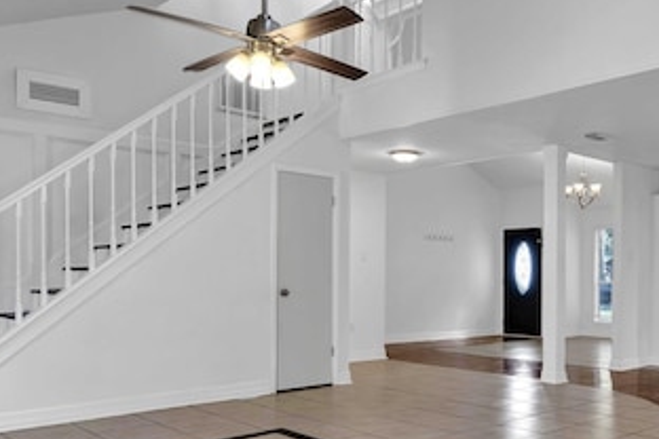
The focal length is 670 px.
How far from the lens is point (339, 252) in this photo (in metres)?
7.36

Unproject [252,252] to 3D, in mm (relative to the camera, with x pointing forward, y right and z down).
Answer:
(6685, -695, 331)

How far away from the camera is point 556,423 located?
490 cm

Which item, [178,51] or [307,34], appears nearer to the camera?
[307,34]

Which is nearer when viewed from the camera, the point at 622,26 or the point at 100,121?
the point at 622,26

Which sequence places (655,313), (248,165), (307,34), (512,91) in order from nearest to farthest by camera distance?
1. (307,34)
2. (512,91)
3. (248,165)
4. (655,313)

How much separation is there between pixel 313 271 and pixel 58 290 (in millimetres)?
2291

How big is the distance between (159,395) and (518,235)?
8594 mm

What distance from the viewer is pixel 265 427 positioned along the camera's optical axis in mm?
5201

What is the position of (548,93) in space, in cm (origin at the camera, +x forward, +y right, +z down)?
(506, 167, -96)

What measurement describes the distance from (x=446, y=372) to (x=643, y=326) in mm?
2596

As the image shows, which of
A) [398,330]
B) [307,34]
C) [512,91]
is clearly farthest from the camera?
[398,330]

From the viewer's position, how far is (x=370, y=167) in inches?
363

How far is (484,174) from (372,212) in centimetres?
385

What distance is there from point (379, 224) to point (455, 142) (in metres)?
2.72

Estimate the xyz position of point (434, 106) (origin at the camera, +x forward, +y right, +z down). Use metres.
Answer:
(6.16, 0.96, -1.01)

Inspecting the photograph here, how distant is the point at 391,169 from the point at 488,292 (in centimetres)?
463

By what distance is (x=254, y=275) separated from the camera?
6691mm

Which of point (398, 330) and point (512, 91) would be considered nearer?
point (512, 91)

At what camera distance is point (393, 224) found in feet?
37.9

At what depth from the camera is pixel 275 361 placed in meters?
6.76

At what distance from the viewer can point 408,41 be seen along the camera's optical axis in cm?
925

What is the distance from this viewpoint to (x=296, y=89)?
876 centimetres
